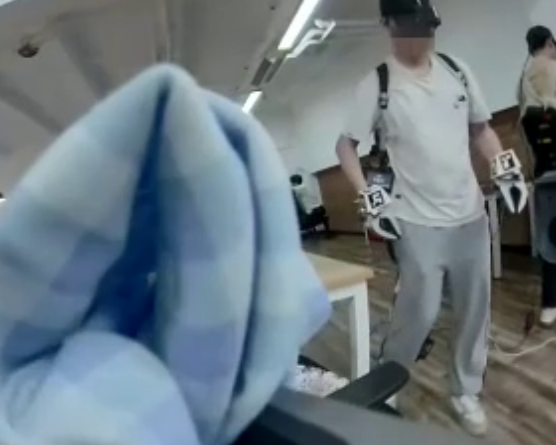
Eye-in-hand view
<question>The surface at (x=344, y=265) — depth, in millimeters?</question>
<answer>About 1195 mm from the camera.</answer>
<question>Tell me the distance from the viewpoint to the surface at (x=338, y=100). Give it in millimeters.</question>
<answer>Approximately 4808 mm.</answer>
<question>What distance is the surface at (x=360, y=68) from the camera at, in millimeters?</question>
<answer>The surface at (x=360, y=68) sits about 4204 mm away.</answer>
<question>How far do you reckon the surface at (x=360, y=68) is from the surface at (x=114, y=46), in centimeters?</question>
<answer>Just about 322.6 cm.</answer>
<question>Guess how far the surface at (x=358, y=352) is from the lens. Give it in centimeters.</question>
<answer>Its depth is about 106.2 cm.</answer>
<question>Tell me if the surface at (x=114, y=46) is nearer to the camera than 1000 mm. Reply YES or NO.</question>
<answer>NO</answer>
